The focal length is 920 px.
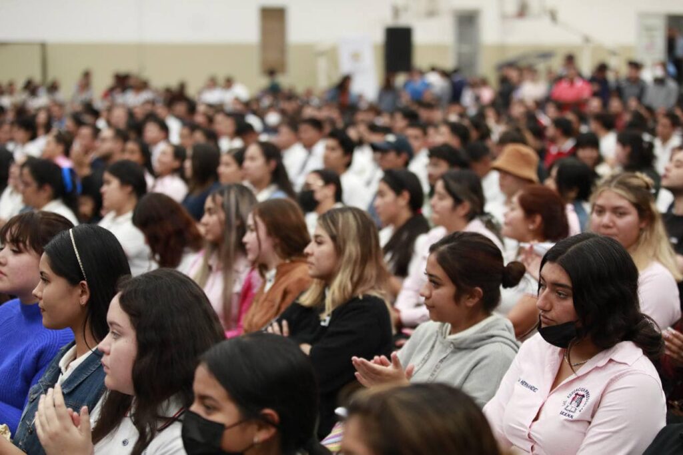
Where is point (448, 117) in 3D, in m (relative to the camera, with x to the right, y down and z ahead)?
(1.53, -1.57, 13.19)

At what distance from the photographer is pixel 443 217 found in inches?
211

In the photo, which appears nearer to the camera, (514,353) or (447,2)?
(514,353)

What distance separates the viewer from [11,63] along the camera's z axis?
1401 cm

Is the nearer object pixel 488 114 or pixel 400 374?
pixel 400 374

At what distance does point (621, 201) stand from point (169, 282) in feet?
7.61

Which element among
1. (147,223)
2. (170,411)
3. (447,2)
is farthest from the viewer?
(447,2)

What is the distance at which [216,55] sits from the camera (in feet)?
77.8

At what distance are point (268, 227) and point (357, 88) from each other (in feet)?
50.0

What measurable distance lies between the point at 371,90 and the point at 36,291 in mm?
16936

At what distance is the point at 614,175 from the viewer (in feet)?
15.0

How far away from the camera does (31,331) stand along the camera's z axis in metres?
3.47

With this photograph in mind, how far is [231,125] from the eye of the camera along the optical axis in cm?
1141

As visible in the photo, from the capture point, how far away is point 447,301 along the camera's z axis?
3330 millimetres

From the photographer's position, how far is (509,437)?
288 centimetres

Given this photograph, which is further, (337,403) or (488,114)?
(488,114)

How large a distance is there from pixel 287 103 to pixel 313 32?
26.4ft

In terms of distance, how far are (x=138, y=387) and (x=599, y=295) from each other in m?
1.37

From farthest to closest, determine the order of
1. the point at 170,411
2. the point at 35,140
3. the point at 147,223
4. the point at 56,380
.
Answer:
the point at 35,140, the point at 147,223, the point at 56,380, the point at 170,411

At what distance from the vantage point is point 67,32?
63.3 feet

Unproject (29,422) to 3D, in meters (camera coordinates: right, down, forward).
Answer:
(-0.99, 0.62, 2.90)

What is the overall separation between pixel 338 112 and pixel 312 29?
32.9 feet

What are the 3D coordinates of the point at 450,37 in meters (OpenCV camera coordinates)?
(3.05, -5.30, 25.70)
